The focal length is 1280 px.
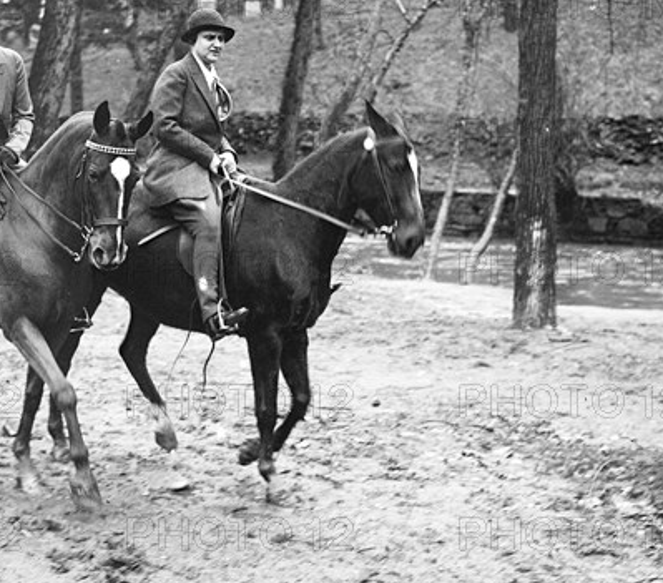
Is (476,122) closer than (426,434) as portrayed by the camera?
No

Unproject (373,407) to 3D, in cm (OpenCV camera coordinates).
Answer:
(36, 102, 1129)

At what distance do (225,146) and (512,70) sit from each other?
31166 millimetres

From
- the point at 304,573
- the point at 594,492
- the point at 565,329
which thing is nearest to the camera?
the point at 304,573

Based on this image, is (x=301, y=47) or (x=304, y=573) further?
(x=301, y=47)

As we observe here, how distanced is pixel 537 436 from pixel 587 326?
16.8 ft

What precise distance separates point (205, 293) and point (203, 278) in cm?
10

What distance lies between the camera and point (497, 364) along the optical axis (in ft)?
42.9

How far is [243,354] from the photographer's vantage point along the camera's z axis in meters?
14.1

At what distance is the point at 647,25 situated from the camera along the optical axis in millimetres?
43057

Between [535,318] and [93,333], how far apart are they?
5194mm

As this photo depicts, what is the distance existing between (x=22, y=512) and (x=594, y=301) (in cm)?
1457

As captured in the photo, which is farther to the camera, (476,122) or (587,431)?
(476,122)

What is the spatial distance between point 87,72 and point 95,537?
141 feet

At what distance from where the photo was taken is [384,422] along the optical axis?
1070 cm

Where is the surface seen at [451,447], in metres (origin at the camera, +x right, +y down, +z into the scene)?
(0.92, 1.21, 9.95)

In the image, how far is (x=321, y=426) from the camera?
10.6 meters

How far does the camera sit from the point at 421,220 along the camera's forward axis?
315 inches

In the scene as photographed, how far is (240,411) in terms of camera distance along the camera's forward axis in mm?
11210

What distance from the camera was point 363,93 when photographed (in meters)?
24.0

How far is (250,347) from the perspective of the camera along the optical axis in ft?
27.8

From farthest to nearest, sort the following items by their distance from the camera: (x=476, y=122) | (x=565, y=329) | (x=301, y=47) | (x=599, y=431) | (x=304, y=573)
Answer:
1. (x=476, y=122)
2. (x=301, y=47)
3. (x=565, y=329)
4. (x=599, y=431)
5. (x=304, y=573)

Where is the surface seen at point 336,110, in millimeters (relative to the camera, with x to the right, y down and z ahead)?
(83, -3063, 21659)
